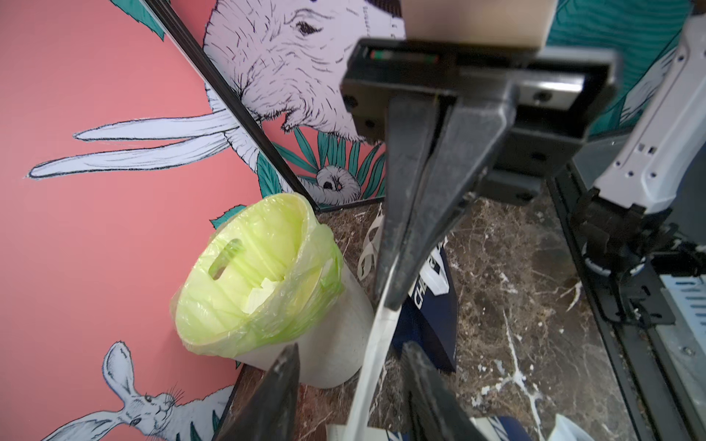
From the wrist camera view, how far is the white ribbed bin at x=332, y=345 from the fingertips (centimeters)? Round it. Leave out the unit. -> 36
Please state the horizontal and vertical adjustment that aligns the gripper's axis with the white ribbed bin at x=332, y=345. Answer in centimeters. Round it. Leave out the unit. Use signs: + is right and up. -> -2, -28
